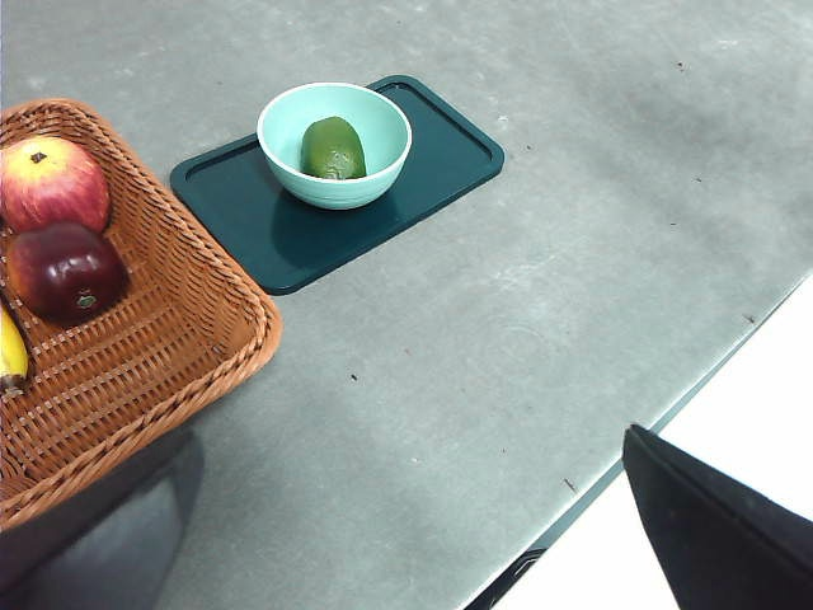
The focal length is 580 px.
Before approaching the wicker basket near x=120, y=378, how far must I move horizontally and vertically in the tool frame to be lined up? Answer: left 191 mm / down 103 mm
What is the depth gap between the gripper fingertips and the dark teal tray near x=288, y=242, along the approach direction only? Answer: about 342 mm
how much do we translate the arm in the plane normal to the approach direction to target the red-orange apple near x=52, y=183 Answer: left 237 mm / up 13 mm
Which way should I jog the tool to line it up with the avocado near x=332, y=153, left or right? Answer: left
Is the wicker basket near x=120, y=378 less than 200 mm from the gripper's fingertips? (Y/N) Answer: N
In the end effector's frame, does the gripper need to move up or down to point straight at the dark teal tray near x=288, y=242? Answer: down
